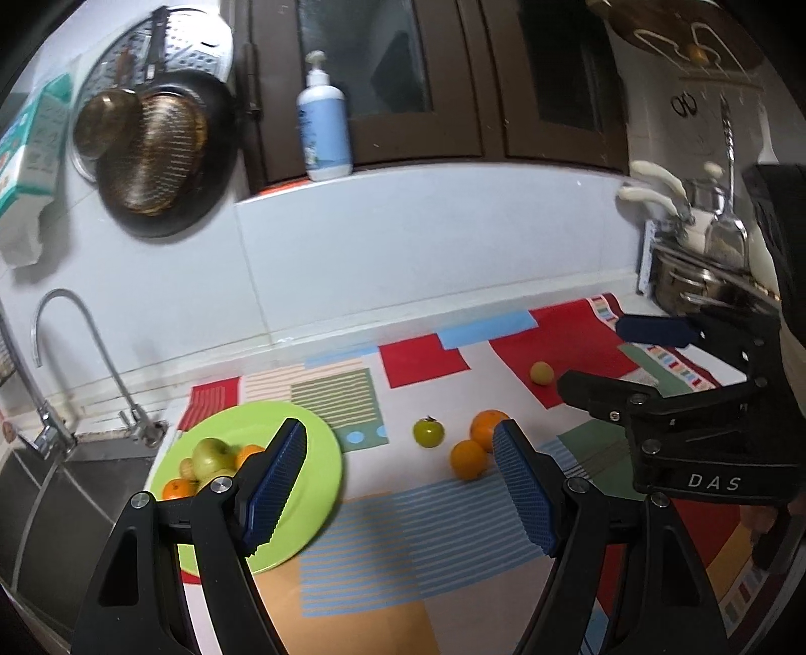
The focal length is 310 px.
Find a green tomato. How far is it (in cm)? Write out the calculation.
Pixel: (428, 432)
Edges: (413, 437), (444, 428)
Size in pixels = √((444 − 413)² + (437 − 428)²) = 32 px
Actual size ≈ 3.0 cm
Depth = focal length × actual size / size in pixels = 310 × 3.0 / 32 = 29.1 cm
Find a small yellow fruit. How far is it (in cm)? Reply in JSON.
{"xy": [542, 373], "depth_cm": 33.7}
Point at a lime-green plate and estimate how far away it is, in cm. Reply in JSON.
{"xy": [322, 453], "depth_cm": 27.6}
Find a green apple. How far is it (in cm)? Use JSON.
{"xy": [214, 453], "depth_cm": 24.2}
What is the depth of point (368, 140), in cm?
38.6
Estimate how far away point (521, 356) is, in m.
0.40
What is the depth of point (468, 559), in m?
0.18
